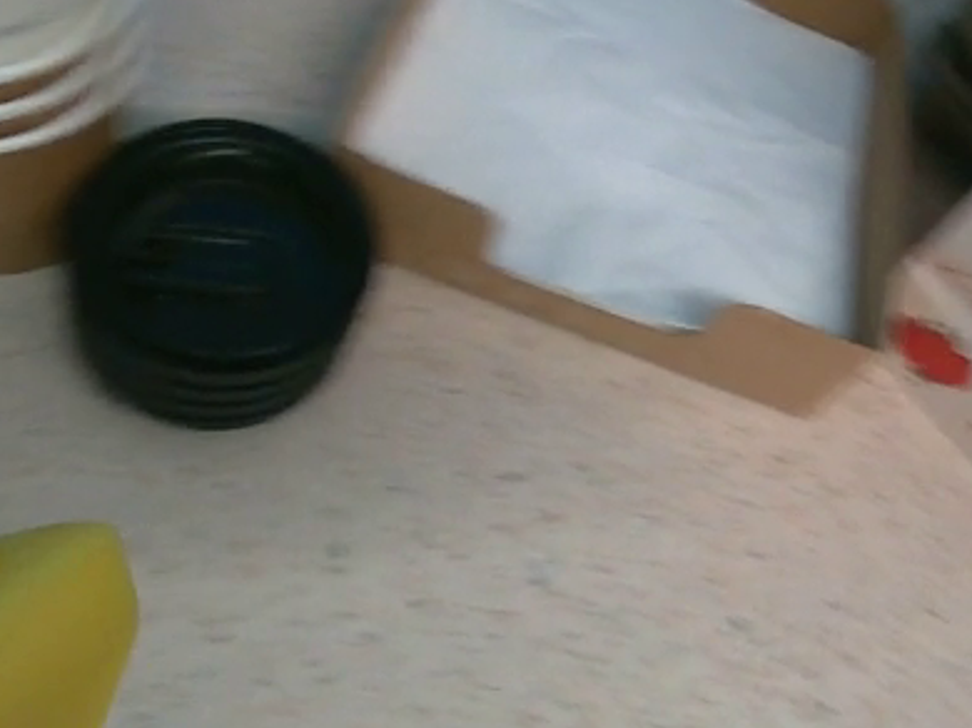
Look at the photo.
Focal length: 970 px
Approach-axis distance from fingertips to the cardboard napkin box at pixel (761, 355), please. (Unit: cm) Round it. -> 23
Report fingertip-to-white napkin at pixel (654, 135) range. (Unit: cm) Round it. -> 31
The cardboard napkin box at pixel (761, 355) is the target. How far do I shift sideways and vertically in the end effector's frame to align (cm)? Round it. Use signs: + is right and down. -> [6, 13]
